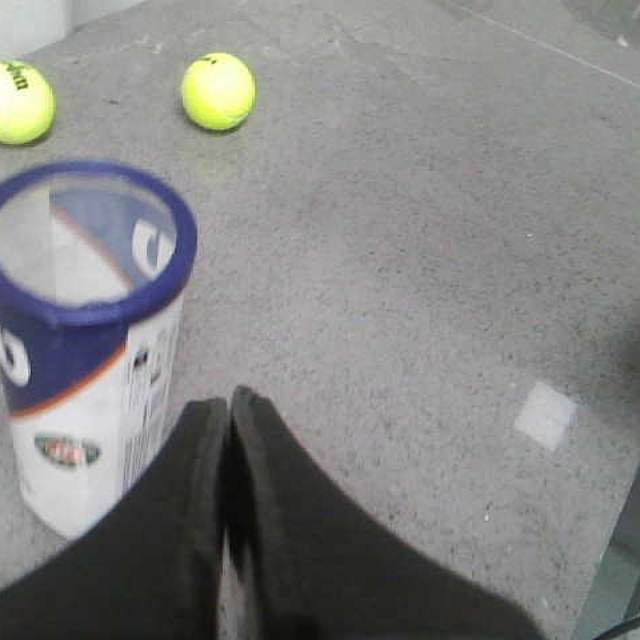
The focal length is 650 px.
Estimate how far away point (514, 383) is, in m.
0.466
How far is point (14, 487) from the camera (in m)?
0.375
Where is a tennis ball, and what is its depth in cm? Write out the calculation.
Pixel: (11, 99)
Endpoints: (12, 62), (12, 143)
Span in the image = 143 - 62 = 81 px
Physical span ≈ 6.3 cm
Depth = focal length × physical span / span in the image = 650 × 6.3 / 81 = 50.6 cm
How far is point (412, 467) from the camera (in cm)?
41.4
